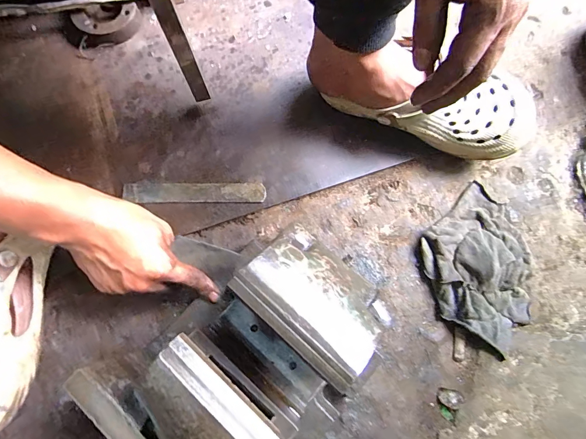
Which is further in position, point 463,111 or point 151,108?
point 151,108

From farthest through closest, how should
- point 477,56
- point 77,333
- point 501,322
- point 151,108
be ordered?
1. point 151,108
2. point 77,333
3. point 501,322
4. point 477,56

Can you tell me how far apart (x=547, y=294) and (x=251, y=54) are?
48.2 centimetres

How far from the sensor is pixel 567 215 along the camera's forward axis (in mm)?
404

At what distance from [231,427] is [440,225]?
1.009 ft

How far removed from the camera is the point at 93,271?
1.101ft

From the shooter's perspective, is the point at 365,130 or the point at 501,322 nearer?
the point at 501,322

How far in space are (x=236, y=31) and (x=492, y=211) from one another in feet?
1.364

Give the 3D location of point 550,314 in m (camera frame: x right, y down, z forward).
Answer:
(0.293, 0.109, 0.379)

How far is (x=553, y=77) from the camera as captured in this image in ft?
1.477

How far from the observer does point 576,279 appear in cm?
38.7

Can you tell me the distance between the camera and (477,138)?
14.99 inches

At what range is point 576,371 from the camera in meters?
0.359

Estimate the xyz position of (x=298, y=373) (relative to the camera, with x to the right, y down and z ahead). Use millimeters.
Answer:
(6, 141, 322)

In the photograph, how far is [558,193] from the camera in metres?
0.410

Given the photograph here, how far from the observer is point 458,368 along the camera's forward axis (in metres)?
0.377

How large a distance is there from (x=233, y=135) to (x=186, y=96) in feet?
0.278

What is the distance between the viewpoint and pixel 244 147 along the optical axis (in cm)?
44.9

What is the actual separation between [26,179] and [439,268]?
391 millimetres

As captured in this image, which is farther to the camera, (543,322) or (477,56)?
(543,322)

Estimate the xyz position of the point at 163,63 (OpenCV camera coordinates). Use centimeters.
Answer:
(-17.2, -21.0, 48.5)

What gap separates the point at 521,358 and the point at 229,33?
0.548 meters

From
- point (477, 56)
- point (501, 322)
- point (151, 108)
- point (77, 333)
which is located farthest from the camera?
point (151, 108)
